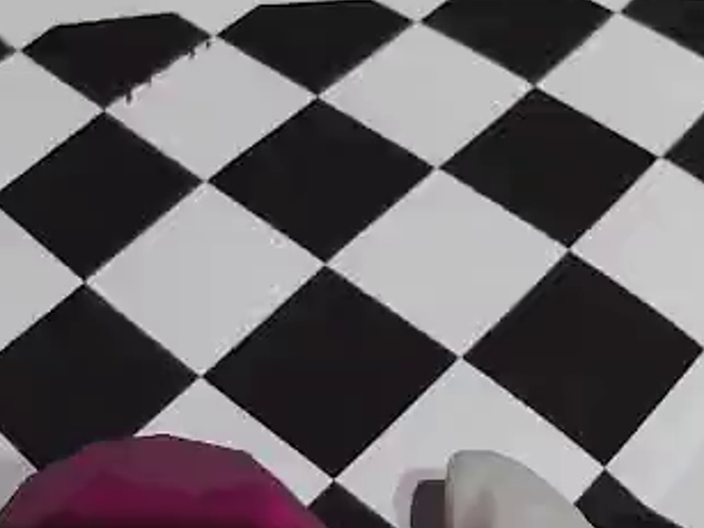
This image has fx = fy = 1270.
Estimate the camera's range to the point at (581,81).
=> 0.164 meters
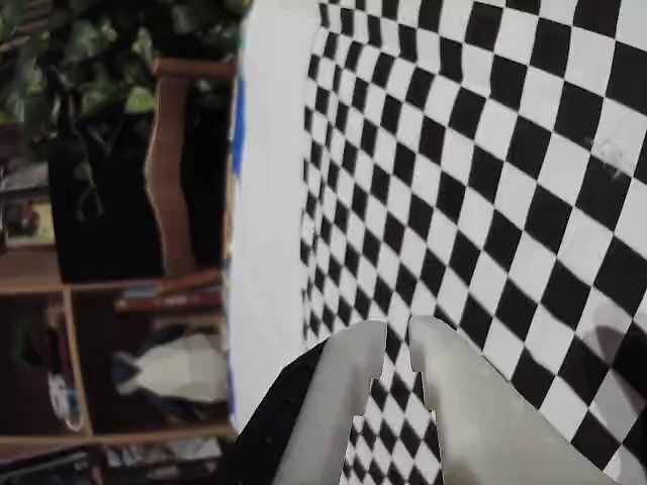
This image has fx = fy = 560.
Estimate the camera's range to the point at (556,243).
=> 0.186 meters
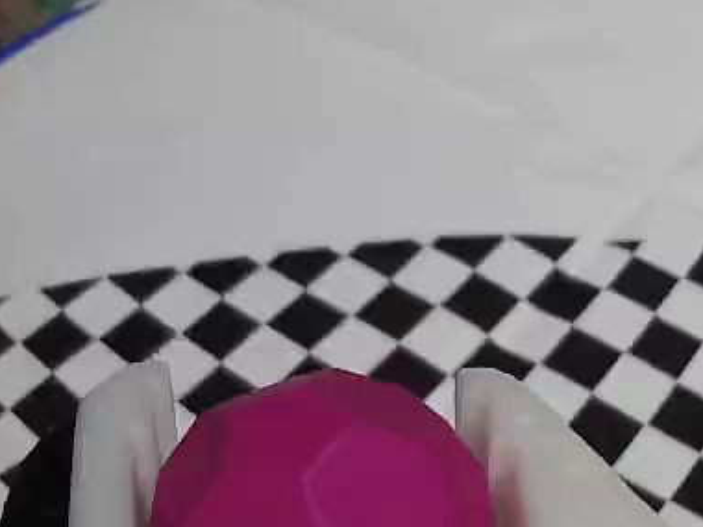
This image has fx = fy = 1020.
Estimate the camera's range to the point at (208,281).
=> 0.348 meters
